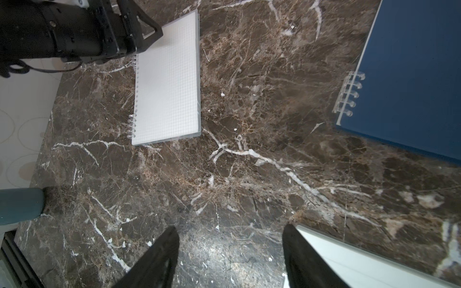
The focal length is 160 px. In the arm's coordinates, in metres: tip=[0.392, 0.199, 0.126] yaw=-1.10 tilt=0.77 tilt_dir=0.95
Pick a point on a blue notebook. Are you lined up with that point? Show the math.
Blue notebook: at (411, 75)
Going straight down, the gripper lands at: (268, 205)
Offset right in the picture ≈ 0.142 m
Offset up in the picture ≈ 0.122 m
Picture right, in the arm's axes = (cos(yaw), sin(yaw)) = (cos(-1.10), sin(-1.10)) = (0.454, -0.891)
Picture up, in the arm's axes = (-sin(yaw), cos(yaw)) = (0.891, 0.454)
Move = offset right × picture right + offset up × picture up = 0.142 × (0.454, -0.891) + 0.122 × (0.891, 0.454) = (0.173, -0.071) m
Target = tip + move = (0.392, 0.199) + (0.173, -0.071) = (0.565, 0.128) m
Distance to move = √(0.173² + (-0.071)²) = 0.187 m
Lined up (within 0.02 m)? 0.187 ≥ 0.02, so no
